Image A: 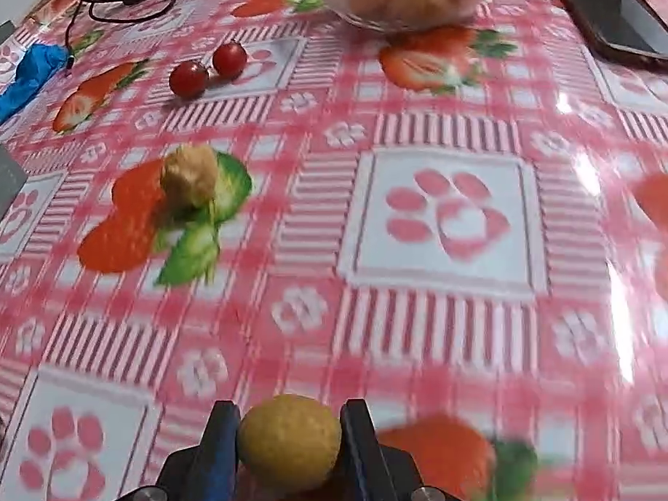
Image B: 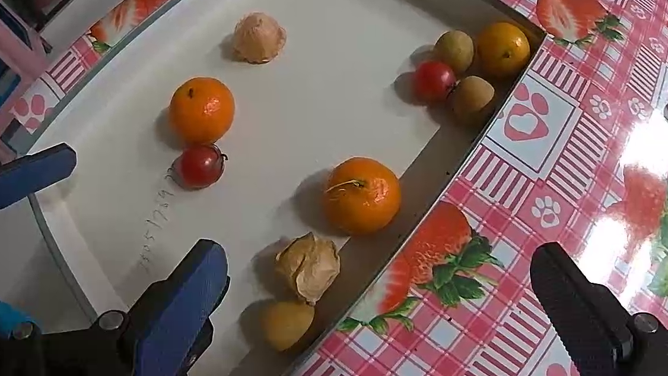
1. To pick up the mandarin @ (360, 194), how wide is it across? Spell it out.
four centimetres
